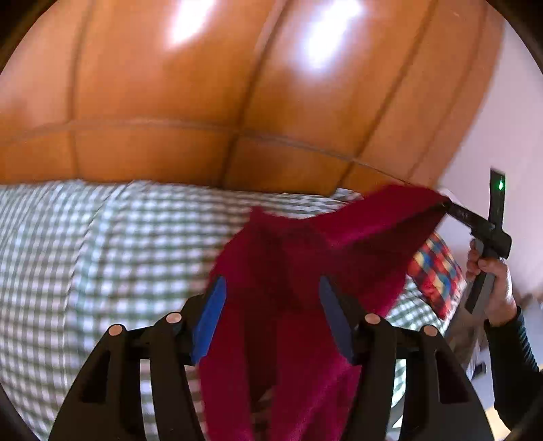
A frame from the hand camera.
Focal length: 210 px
Estimate the true distance between the surface at (267, 234) and the surface at (264, 270). Report lengths in millimetres.
76 millimeters
Depth estimate for the surface at (257, 113), please. Report lengths in millimetres.
403 millimeters
What's the as-the-crow-flies distance from the surface at (257, 113) to the surface at (204, 251)? Report lengths in millimetres.
302 millimeters
i need the depth for the surface at (264, 270)
Report lengths in millimetres.
311 millimeters
How much distance lies between the surface at (235, 91) and the surface at (164, 274), point to point? Report lengths in millimetres.
359 millimeters
Quick one: depth of the surface at (164, 274)? Report lengths in millimetres.
273 millimeters
From the camera, how far is the surface at (235, 91)? Report lengths in millimetres.
353 millimeters
